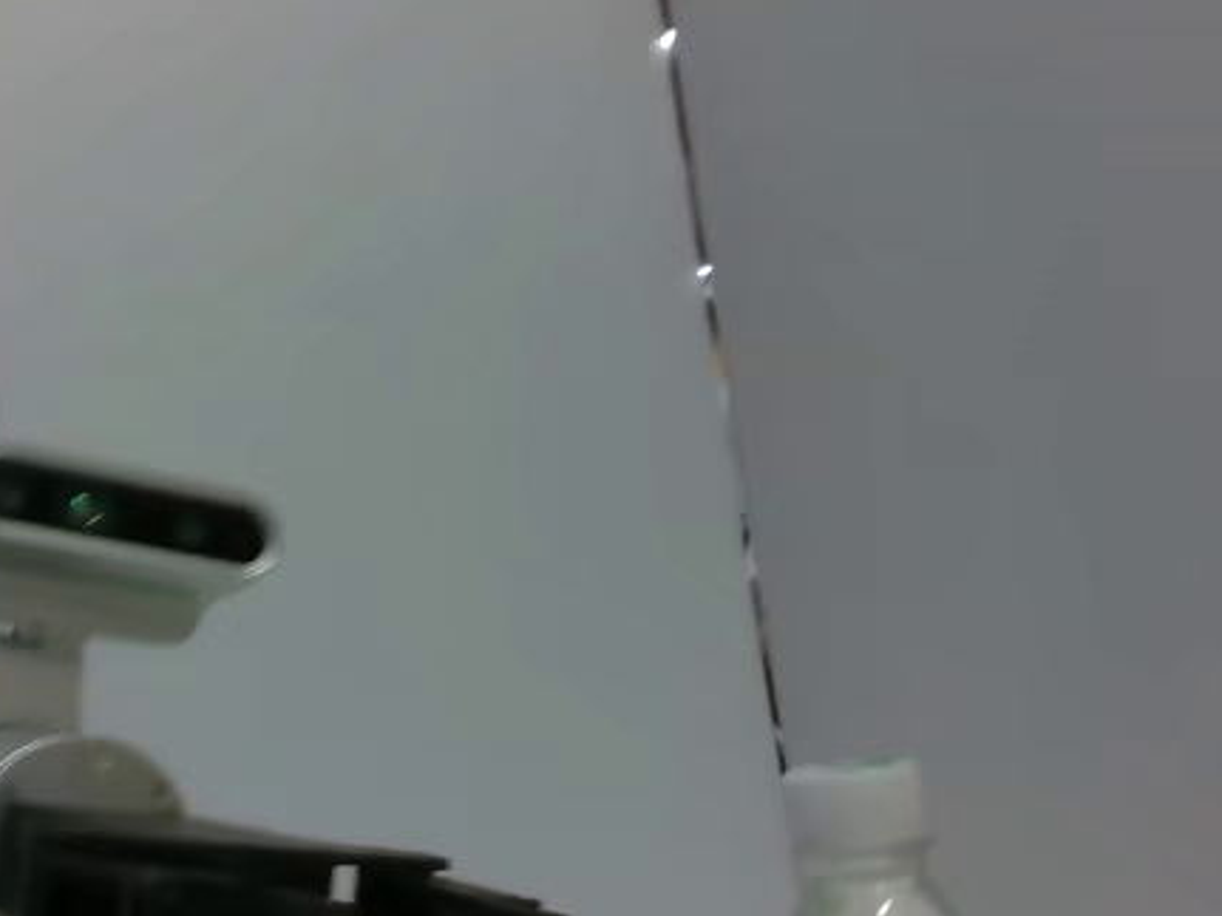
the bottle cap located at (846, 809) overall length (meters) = 0.031
